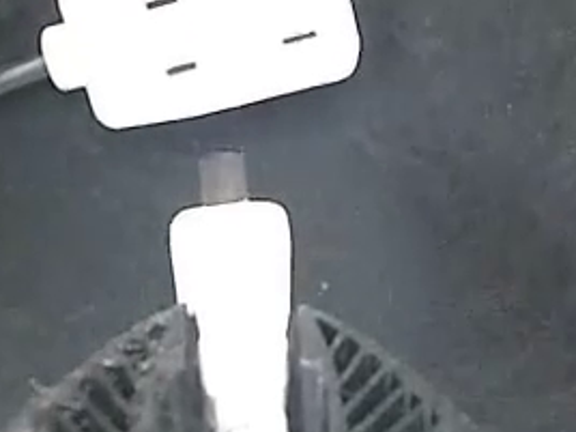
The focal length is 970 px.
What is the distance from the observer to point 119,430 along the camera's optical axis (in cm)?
10.5

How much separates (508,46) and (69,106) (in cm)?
8.6

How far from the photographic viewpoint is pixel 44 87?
7.53 inches

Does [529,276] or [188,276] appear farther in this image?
[529,276]

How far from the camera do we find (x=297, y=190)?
0.652 feet

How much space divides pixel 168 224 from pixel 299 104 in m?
0.037

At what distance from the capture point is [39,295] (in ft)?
0.679

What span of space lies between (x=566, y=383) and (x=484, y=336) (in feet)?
0.073

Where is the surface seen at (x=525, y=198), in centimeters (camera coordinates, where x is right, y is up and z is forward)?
(4.9, 0.4, 19.9)

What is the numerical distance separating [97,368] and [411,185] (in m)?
0.099

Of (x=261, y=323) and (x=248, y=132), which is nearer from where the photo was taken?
(x=261, y=323)

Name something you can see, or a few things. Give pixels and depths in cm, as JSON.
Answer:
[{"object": "white two-prong plug", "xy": [233, 271], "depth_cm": 12.7}, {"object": "white outlet block", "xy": [203, 18], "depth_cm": 17.3}]

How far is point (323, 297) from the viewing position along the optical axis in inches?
8.15

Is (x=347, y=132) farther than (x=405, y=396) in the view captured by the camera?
Yes

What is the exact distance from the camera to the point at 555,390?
21.5 centimetres

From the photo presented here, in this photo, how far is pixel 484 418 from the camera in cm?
21.8

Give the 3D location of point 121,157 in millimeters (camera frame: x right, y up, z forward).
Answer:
(-33, 12, 196)

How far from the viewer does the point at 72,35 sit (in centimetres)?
17.6
